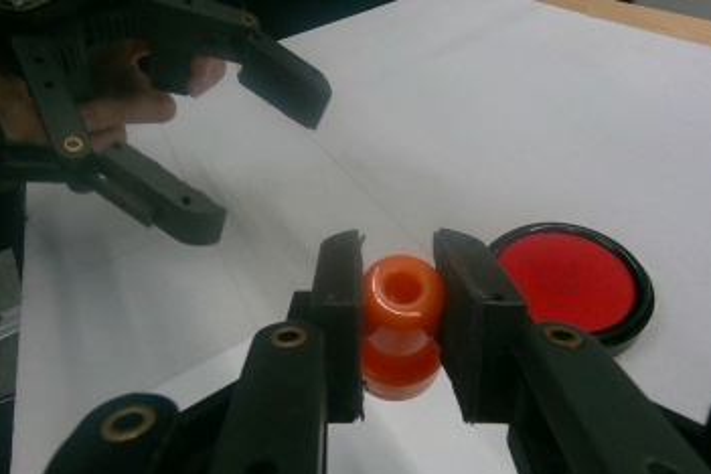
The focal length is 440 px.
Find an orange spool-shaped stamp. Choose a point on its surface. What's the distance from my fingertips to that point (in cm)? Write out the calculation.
Where the fingertips would meet: at (394, 268), depth ~ 11.2 cm
Orange spool-shaped stamp: at (404, 286), depth ~ 9.3 cm
Ahead = object depth - fingertip depth = 9.3 - 11.2 = -1.9 cm
Right of the fingertips ~ 0.1 cm
Down from the fingertips ~ 0.3 cm
Straight-line distance = sqrt(ahead**2 + right**2 + down**2) = sqrt((-1.9)**2 + 0.1**2 + 0.3**2) = 1.9 cm
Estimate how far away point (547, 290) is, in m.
0.184
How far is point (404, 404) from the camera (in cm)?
17.1
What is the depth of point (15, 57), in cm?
14.2
